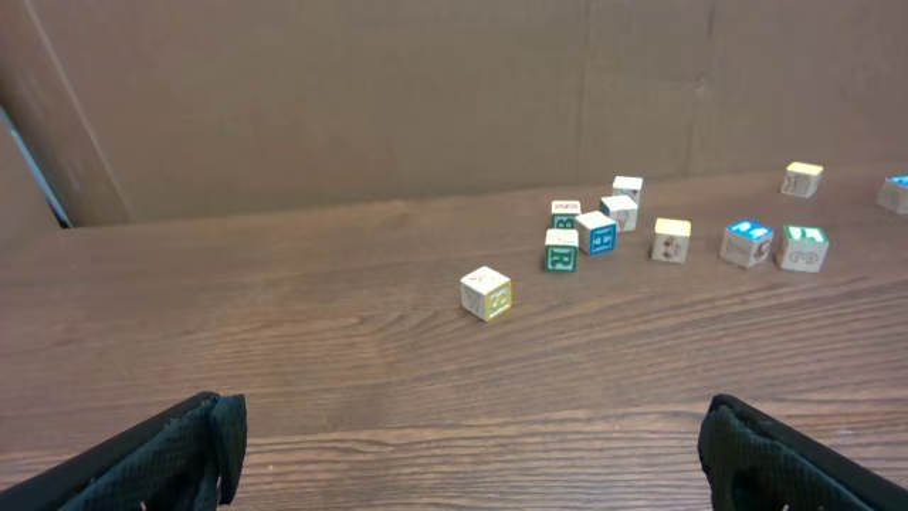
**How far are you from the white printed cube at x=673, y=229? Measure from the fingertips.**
40.0 cm

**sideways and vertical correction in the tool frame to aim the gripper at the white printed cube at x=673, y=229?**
right: 20.5 cm / down: 9.5 cm

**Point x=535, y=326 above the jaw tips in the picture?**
yes

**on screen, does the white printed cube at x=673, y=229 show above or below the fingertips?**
above

